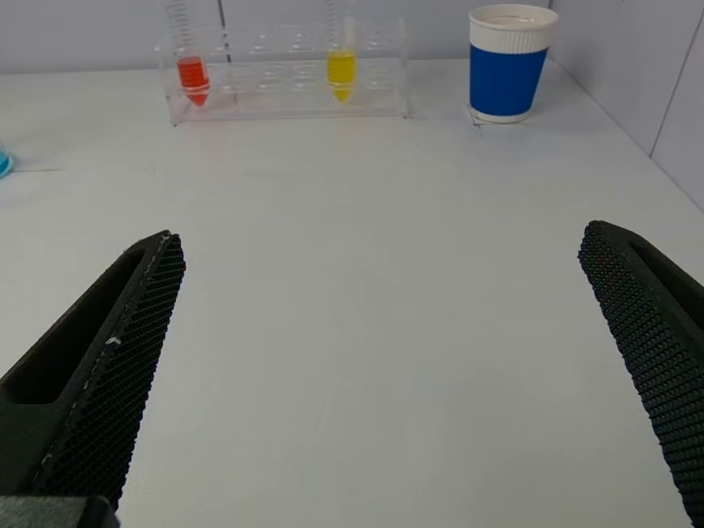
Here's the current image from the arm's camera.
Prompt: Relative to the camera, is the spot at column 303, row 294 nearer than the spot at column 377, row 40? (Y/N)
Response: Y

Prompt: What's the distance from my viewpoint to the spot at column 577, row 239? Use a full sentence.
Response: The scene depth at the spot at column 577, row 239 is 35.8 centimeters.

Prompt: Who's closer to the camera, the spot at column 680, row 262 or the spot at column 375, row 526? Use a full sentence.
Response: Checking the spot at column 680, row 262 against the spot at column 375, row 526, the one with less depth is the spot at column 375, row 526.

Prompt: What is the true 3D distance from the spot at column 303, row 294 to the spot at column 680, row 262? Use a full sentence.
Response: The straight-line distance between the spot at column 303, row 294 and the spot at column 680, row 262 is 24.0 centimeters.

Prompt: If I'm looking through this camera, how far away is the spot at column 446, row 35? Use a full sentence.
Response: Seen from the camera, the spot at column 446, row 35 lies at a depth of 65.7 centimeters.

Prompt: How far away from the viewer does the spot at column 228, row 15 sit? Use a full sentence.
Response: The spot at column 228, row 15 appears at a camera distance of 63.7 centimeters.

